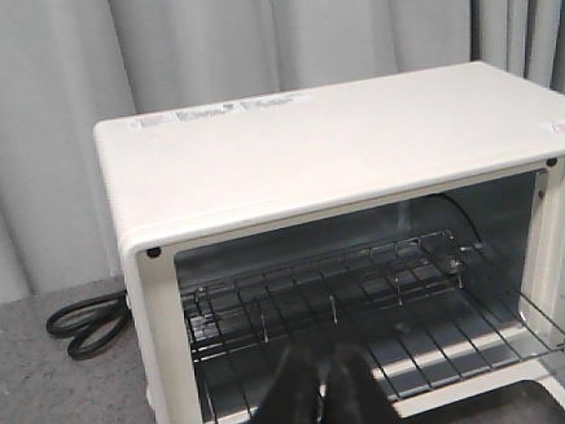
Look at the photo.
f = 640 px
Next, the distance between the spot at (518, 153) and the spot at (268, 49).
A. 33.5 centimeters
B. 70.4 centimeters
A. 33.5 centimeters
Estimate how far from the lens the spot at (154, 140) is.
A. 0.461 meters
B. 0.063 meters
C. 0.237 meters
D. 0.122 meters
A. 0.461 meters
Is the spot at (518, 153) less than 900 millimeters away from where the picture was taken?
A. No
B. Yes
B. Yes
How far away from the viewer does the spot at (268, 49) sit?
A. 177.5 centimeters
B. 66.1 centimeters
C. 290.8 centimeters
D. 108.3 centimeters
B. 66.1 centimeters
